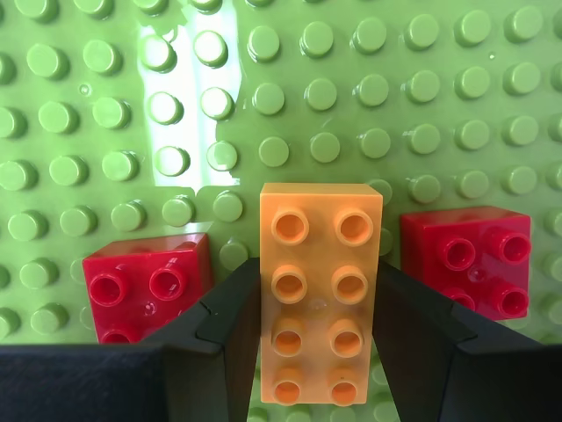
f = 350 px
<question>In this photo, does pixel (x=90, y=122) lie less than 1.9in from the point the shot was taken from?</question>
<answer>No.</answer>
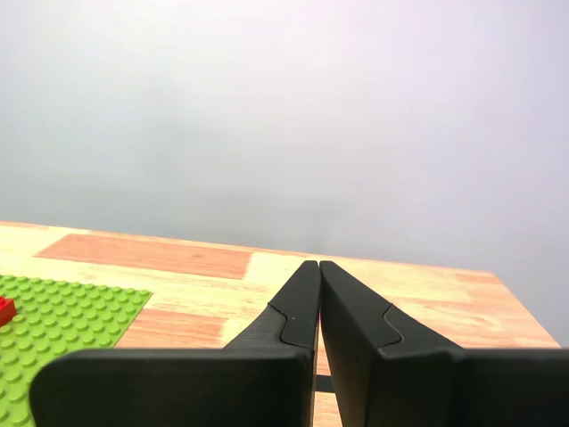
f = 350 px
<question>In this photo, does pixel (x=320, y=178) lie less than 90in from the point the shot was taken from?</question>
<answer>Yes.</answer>
